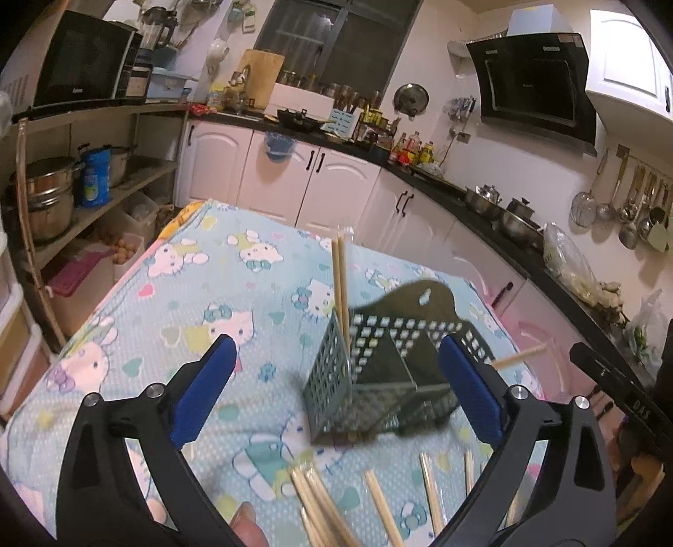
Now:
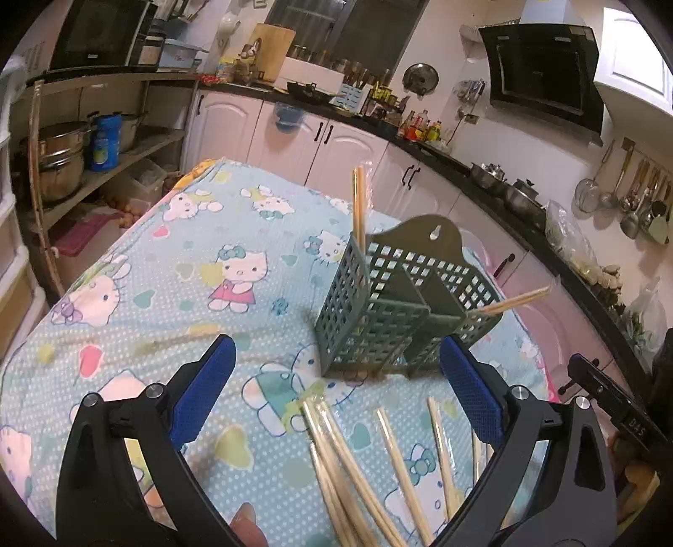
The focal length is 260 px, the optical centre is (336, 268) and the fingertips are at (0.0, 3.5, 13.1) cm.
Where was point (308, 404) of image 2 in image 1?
[297, 471]
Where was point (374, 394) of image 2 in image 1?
[364, 456]
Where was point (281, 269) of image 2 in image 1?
[268, 330]
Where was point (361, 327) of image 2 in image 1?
[345, 407]
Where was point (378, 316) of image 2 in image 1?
[363, 396]
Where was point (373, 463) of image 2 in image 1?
[363, 522]
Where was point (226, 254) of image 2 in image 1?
[212, 315]
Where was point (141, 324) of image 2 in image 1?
[131, 393]
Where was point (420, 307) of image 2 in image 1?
[406, 385]
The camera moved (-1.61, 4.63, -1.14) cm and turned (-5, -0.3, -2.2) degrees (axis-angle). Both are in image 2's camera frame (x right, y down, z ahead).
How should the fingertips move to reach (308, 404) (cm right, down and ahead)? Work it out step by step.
In image 1: (297, 471)
Lens distortion: too large to triangulate
Depth ≈ 20.6 cm
Right of the camera ≈ -2.5 cm
Down from the camera ≈ 11.9 cm
Offset = (right, down, depth) - fingertips = (-2.5, 11.9, 20.6) - (0.0, 3.5, 13.1) = (-2.5, 8.4, 7.5) cm
Is that point where the fingertips would close? no
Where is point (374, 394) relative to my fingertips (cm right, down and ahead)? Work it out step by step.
In image 1: (364, 456)
Lens distortion: too large to triangulate
Depth ≈ 23.9 cm
Right of the camera ≈ 3.9 cm
Down from the camera ≈ 12.7 cm
Offset = (right, down, depth) - fingertips = (3.9, 12.7, 23.9) - (0.0, 3.5, 13.1) = (3.9, 9.2, 10.8) cm
Is that point where the fingertips would close? no
